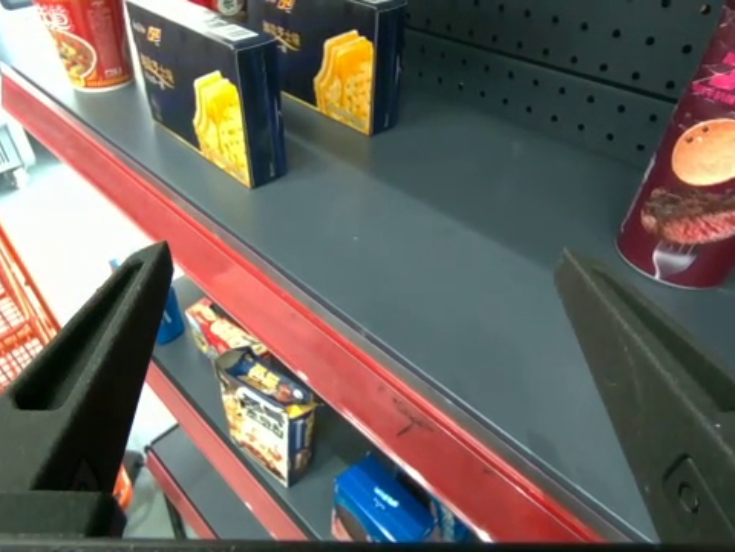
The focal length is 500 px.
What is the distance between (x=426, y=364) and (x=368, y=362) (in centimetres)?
3.3

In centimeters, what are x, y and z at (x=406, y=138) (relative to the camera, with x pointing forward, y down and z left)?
(45.7, -12.5, -3.5)

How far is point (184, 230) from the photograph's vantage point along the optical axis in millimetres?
380

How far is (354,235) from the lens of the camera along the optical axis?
14.13 inches

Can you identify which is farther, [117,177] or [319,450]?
[319,450]

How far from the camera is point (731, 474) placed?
7.3cm

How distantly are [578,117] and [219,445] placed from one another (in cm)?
56.4

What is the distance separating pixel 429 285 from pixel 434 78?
0.954ft

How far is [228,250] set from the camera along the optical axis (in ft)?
1.15

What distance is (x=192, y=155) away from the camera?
427mm

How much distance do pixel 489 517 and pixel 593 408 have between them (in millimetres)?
77

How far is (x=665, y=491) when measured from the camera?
87 mm

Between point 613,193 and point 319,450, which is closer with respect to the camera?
point 613,193

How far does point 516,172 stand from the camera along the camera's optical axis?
1.386 feet

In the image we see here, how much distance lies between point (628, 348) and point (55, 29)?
568 millimetres

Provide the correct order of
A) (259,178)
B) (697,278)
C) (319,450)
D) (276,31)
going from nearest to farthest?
(697,278)
(259,178)
(276,31)
(319,450)

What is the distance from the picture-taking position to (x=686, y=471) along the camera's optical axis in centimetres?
8.2

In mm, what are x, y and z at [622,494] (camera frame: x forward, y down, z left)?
(240, 101, -117)

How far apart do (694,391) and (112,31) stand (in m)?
0.57

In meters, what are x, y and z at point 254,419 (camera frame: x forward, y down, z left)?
(0.572, 0.164, 0.130)

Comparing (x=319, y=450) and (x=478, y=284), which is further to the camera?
(x=319, y=450)

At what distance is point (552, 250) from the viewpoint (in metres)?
0.35

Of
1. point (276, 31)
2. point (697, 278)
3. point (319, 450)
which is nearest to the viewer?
point (697, 278)
